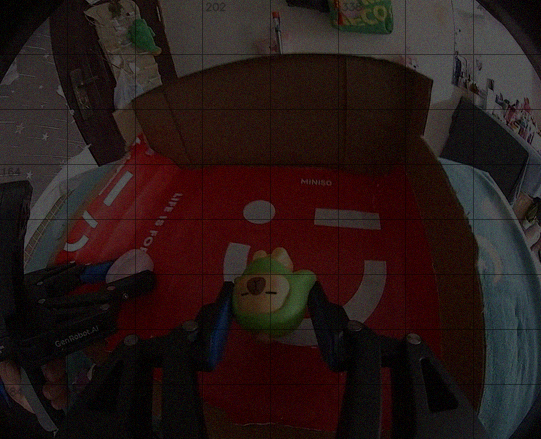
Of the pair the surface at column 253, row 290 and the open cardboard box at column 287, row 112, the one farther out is the open cardboard box at column 287, row 112.
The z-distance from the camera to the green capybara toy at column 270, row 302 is 0.091 m.
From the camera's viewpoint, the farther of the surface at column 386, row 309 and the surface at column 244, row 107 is the surface at column 244, row 107.
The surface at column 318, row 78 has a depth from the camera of 0.152 m.
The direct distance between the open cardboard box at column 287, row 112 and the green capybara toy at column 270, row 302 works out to 0.189 m.
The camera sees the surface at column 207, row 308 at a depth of 0.090 m.
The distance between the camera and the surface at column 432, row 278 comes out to 0.113 m.
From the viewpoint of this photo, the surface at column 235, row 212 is 0.212 m away.
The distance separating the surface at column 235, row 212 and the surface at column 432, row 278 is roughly 0.189 m.
